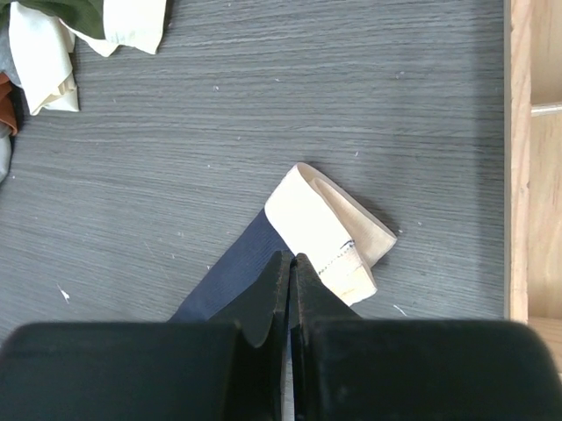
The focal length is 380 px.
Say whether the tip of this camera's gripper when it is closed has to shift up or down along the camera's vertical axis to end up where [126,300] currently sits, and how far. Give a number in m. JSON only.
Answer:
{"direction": "down", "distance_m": 0.062}

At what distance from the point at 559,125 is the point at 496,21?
0.057 m

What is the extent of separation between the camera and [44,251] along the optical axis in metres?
0.389

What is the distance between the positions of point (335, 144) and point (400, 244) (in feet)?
0.230

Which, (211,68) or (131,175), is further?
(131,175)

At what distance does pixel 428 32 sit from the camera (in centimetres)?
18.7

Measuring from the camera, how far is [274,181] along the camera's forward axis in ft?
0.812

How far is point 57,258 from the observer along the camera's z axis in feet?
1.256

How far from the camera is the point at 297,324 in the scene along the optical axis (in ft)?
0.261

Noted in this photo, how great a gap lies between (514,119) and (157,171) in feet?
0.780

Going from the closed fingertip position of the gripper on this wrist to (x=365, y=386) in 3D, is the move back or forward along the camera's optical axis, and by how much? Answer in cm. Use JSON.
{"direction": "back", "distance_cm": 11.8}

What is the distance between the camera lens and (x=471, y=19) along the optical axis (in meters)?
0.177

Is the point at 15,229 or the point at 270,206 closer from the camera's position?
the point at 270,206

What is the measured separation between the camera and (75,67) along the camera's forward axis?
0.999 feet

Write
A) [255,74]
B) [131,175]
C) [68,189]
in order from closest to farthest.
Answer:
1. [255,74]
2. [131,175]
3. [68,189]

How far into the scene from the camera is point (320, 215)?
21.1 centimetres

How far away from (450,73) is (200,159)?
0.550 feet

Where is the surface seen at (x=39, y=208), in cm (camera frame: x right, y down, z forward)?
(-23.3, -0.2, 37.4)

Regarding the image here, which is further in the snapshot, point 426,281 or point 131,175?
point 131,175

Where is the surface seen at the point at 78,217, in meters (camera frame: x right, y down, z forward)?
(-0.184, 0.006, 0.351)

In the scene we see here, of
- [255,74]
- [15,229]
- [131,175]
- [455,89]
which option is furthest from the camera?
[15,229]

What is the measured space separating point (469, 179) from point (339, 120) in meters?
0.078

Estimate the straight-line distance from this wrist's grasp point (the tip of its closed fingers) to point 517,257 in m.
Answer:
0.092

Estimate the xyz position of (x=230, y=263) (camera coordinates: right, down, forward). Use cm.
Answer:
(-3.6, 3.8, 27.6)

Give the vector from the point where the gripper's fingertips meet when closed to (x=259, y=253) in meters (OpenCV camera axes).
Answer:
(-0.017, 0.009, 0.108)

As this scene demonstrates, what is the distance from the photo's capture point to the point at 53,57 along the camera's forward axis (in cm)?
28.6

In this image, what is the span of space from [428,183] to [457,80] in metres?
0.054
